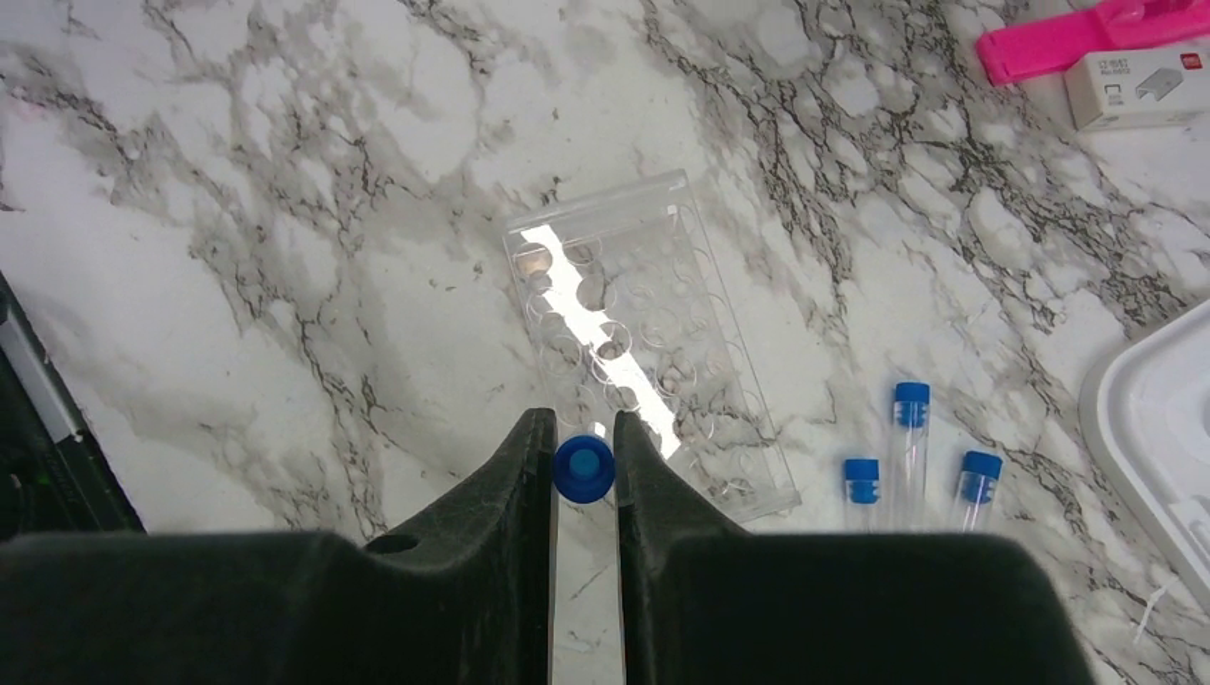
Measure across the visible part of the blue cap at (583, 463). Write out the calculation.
Real span ~ 1.3 cm
Opposite edges: (583, 435), (583, 503)
Span in pixels = 503 - 435 = 68 px
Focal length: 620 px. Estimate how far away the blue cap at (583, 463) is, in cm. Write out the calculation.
Distance = focal length * real span / span in pixels = 620 * 1.3 / 68 = 11.9 cm
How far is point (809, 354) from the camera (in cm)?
26.0
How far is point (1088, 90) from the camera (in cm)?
27.5
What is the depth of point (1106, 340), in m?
0.263
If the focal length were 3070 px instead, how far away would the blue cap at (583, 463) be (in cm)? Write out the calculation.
Distance = focal length * real span / span in pixels = 3070 * 1.3 / 68 = 58.7 cm
